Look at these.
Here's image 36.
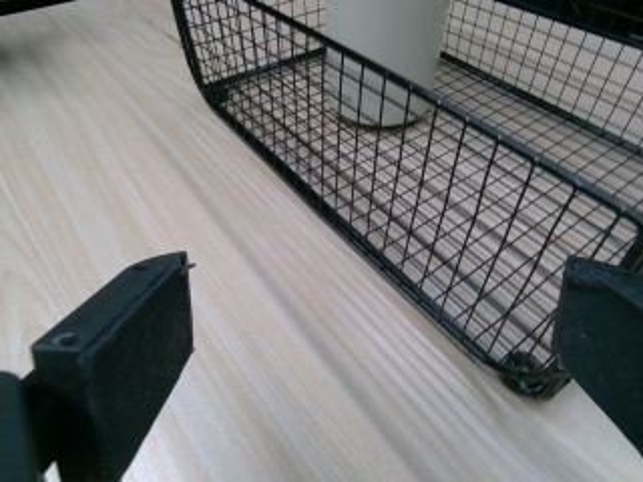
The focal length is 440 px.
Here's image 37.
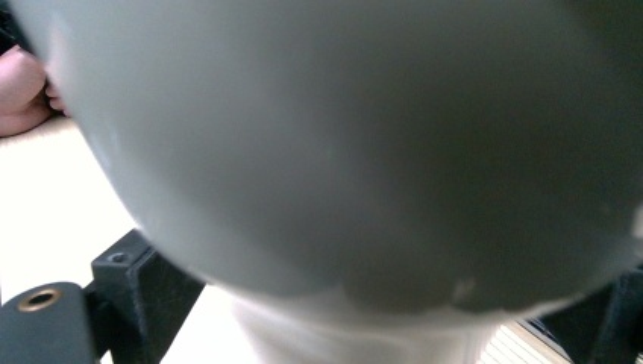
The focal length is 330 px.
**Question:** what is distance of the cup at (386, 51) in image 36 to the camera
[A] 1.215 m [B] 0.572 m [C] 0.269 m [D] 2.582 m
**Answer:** [C]

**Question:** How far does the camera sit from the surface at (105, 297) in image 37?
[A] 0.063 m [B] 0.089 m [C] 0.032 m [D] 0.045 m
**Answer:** [A]

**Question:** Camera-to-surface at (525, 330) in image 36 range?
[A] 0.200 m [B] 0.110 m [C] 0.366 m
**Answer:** [A]

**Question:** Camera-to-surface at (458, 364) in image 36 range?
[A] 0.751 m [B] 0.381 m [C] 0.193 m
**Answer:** [C]

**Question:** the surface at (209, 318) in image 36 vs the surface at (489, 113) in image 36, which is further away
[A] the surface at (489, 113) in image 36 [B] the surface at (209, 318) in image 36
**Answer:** [A]

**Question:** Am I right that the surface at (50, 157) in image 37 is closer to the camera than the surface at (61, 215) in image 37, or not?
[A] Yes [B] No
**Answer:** [B]

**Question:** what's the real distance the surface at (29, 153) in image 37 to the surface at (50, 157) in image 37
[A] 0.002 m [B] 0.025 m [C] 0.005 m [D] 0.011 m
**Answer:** [B]

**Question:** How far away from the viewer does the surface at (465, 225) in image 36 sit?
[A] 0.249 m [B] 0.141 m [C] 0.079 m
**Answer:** [A]

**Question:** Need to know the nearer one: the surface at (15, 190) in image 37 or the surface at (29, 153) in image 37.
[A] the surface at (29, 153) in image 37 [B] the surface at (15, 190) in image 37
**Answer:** [B]

